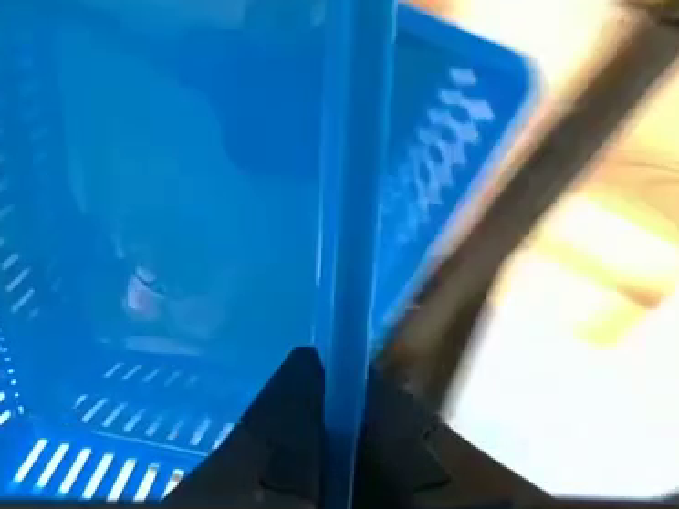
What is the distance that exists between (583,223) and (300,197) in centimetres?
29.0

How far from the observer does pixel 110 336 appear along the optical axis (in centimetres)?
19.5

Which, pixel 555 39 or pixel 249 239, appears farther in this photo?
pixel 555 39

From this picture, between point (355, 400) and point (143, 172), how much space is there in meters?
0.117

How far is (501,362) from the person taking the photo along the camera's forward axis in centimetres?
49.0

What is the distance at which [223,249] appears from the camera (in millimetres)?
176

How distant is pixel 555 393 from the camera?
1.649ft

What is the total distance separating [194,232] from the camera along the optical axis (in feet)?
0.575

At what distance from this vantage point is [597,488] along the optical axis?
1.894 feet

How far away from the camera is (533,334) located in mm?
465

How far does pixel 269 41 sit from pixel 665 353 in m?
0.431

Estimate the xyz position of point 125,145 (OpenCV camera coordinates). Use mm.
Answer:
(-63, -32, 168)

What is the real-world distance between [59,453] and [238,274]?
0.319 feet

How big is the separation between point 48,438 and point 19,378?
2.5 cm

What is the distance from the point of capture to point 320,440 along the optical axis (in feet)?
0.233

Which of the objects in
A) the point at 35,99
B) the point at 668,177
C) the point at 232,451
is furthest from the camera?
the point at 668,177

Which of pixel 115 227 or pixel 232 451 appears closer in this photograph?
pixel 232 451

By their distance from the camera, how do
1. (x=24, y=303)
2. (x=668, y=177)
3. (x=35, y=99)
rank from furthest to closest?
(x=668, y=177) → (x=24, y=303) → (x=35, y=99)

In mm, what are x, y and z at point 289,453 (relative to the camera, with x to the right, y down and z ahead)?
(-6, 22, 64)

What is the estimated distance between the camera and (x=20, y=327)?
19.8 centimetres

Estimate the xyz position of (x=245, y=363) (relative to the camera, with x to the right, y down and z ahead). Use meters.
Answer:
(-0.031, 0.036, 0.191)

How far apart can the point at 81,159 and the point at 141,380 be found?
0.259 feet

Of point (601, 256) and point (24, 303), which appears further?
point (601, 256)
